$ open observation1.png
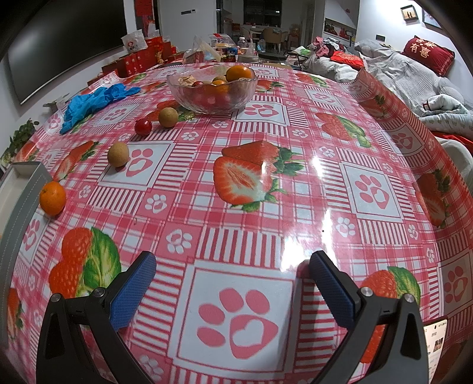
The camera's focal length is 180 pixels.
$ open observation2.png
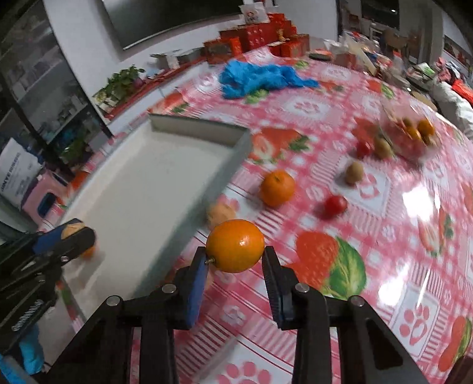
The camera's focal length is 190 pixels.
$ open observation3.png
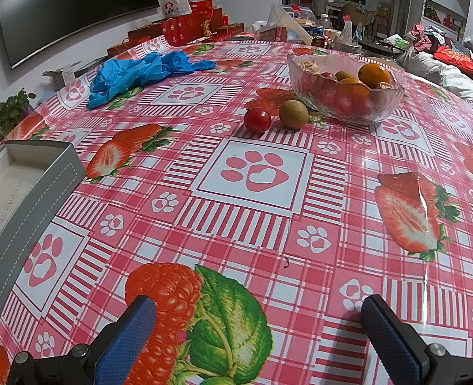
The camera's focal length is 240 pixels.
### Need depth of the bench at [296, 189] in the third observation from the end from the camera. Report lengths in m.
0.147 meters

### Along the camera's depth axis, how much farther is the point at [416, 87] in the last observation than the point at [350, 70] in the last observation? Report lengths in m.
0.082 meters

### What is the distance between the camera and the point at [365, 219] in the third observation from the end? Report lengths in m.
0.128 meters

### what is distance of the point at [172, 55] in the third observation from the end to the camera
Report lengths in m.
1.900 meters

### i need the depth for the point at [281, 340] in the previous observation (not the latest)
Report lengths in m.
0.120 meters

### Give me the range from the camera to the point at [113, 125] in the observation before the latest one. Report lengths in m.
1.200 meters

